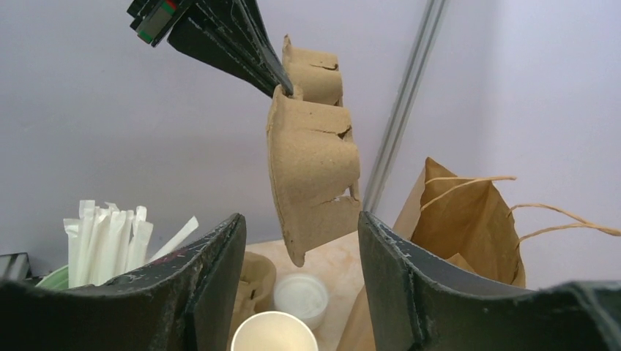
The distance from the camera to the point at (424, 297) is 6.8 centimeters.
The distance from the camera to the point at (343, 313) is 56.9 centimeters.
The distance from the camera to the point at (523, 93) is 52.5 centimeters.
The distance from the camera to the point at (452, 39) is 63.2 centimeters.
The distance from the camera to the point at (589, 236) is 45.7 centimeters.
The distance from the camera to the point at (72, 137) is 48.2 centimeters.
